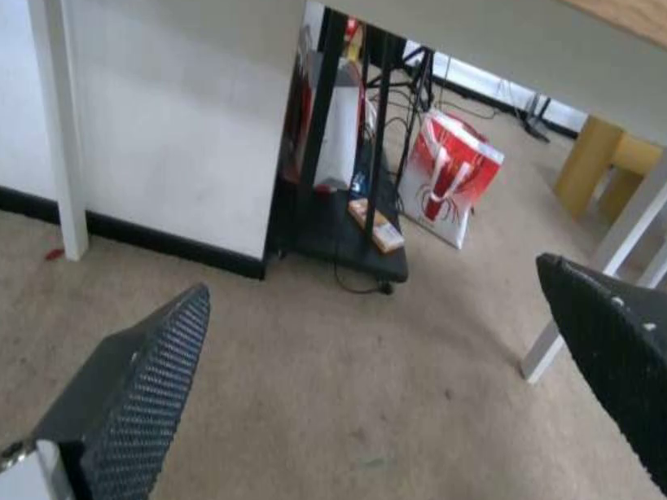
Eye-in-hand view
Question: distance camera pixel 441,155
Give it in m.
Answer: 1.35 metres.

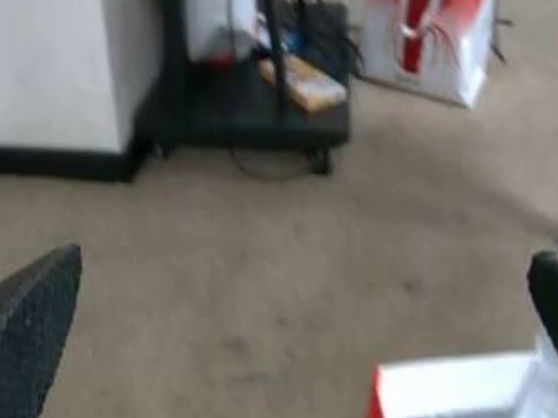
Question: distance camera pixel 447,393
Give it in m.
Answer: 0.27 metres.

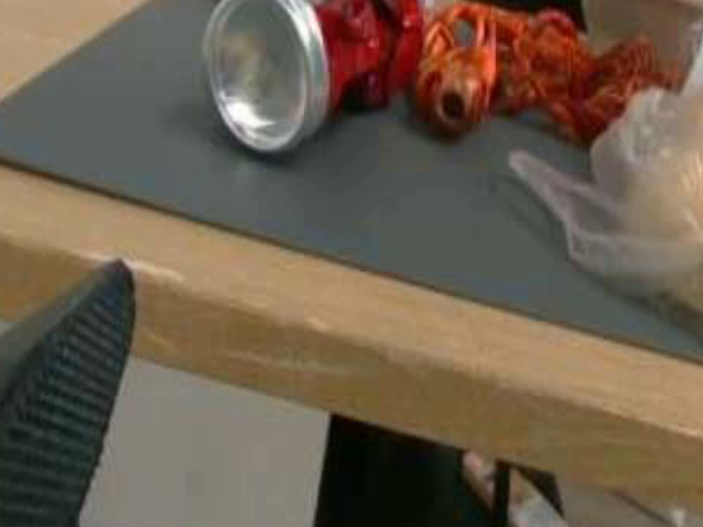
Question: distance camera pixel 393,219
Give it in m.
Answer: 0.28 metres.

